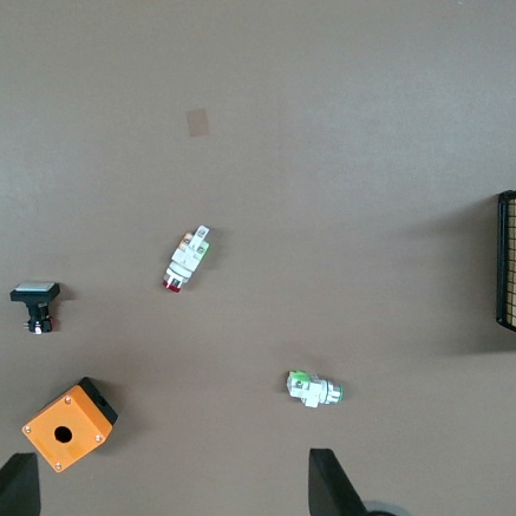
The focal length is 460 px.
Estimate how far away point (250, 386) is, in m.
0.581
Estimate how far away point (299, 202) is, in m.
0.538
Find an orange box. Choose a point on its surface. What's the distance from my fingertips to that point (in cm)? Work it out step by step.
Where the fingertips would meet: at (176, 461), depth ~ 16.4 cm
Orange box: at (77, 422), depth ~ 53.3 cm
Forward = object depth - fingertip depth = 53.3 - 16.4 = 36.9 cm
Right of the fingertips ~ -14.0 cm
Down from the fingertips ~ 9.4 cm
Total distance = sqrt(forward**2 + right**2 + down**2) = sqrt(36.9**2 + (-14.0)**2 + 9.4**2) = 40.6 cm
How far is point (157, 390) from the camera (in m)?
0.589
